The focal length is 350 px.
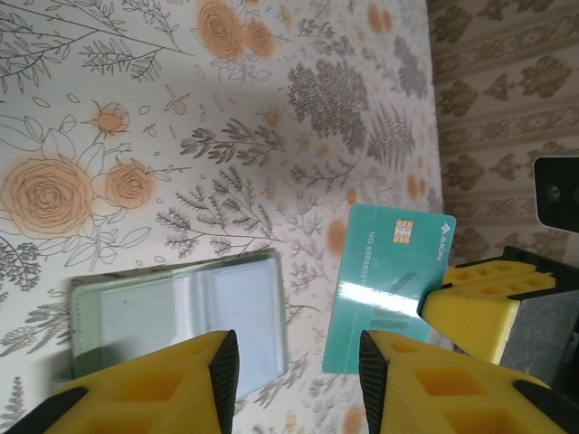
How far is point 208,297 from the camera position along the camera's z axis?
0.784 feet

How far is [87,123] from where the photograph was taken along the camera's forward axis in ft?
0.631

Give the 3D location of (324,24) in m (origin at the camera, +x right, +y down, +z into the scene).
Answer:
(0.034, -0.206, 0.374)

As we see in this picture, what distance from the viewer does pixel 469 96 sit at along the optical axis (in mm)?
656

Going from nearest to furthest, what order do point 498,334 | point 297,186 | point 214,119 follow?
point 498,334 → point 214,119 → point 297,186

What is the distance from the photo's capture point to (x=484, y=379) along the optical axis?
0.064 metres

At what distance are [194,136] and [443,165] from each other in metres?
0.584

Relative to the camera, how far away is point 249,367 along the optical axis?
262 millimetres

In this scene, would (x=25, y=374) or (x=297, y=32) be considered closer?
(x=25, y=374)

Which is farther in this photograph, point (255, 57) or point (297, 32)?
point (297, 32)

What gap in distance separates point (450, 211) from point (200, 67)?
58.9 cm

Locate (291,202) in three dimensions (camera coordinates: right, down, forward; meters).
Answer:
(-0.001, -0.013, 0.320)

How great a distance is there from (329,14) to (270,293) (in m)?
0.306

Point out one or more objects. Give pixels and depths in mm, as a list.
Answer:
- teal credit card (389, 289): 169 mm

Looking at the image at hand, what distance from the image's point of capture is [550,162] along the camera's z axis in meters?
0.190

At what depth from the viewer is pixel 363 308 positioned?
0.170m

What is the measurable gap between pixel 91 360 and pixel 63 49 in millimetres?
165

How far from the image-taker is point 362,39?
43.6cm
